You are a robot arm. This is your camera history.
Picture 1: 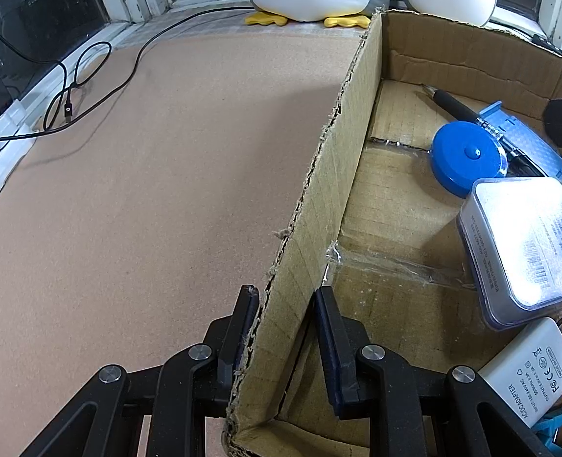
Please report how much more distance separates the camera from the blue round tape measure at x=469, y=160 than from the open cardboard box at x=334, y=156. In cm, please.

2.6 cm

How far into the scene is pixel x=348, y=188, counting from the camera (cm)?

15.4 cm

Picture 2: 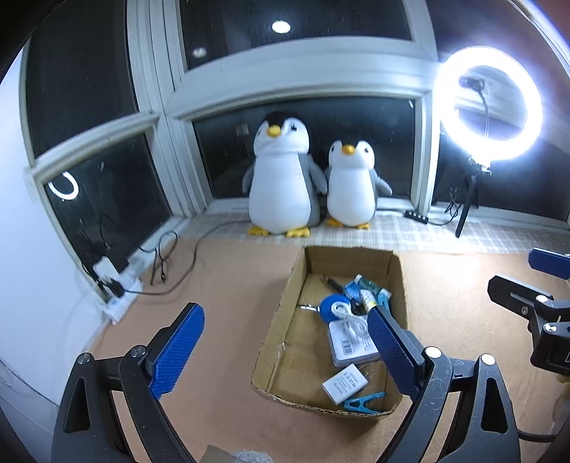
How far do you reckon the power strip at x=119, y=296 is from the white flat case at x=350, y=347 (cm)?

48.3 cm

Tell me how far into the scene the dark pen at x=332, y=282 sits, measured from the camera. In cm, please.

37.2 cm

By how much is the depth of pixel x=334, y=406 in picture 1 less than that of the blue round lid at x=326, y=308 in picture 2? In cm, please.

25.6 cm

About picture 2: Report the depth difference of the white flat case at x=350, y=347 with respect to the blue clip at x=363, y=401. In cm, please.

5.2 cm

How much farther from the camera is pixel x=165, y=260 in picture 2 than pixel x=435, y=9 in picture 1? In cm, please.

27.1 cm

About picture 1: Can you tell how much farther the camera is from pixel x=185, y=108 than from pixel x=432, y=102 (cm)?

4.4 cm

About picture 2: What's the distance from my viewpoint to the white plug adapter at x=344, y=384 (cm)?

21.7 cm

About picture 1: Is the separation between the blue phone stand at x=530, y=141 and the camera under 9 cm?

no

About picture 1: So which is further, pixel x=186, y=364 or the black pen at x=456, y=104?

the black pen at x=456, y=104

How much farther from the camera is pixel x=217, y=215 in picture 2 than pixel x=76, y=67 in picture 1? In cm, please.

34.7 cm

